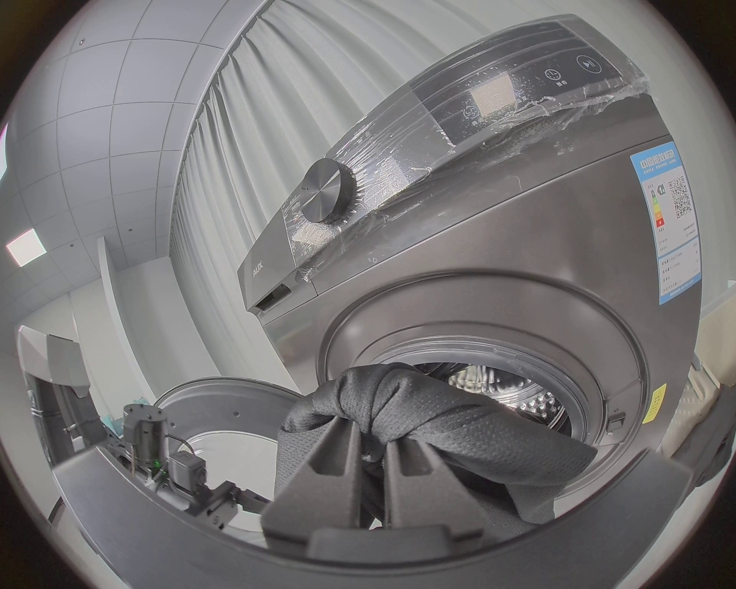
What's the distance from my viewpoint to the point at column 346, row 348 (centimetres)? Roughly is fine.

25 cm

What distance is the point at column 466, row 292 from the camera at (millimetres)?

151 mm

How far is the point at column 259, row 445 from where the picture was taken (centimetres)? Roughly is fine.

25 cm

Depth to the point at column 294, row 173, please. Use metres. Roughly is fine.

0.82 m

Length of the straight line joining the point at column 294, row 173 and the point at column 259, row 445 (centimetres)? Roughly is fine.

100 cm

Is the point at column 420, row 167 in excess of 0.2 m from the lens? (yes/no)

no

